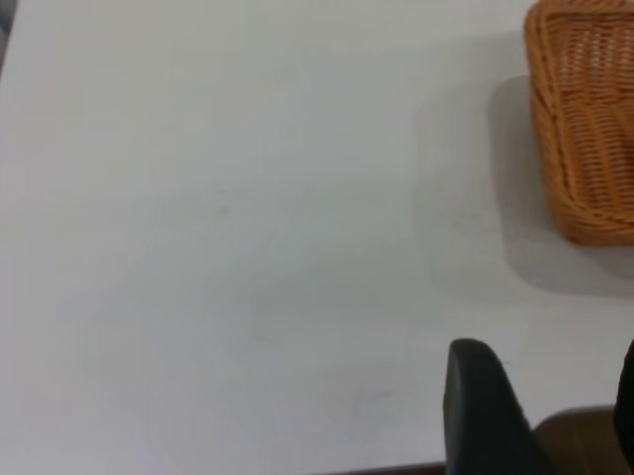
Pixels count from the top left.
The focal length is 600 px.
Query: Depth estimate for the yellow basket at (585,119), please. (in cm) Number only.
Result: 49.1
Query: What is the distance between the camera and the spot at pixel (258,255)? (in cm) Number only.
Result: 47.5
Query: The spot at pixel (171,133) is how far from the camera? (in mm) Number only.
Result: 534
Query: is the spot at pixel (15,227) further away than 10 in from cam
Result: yes
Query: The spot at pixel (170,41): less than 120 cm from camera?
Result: yes
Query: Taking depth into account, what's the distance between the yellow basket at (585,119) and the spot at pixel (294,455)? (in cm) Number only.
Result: 34.4
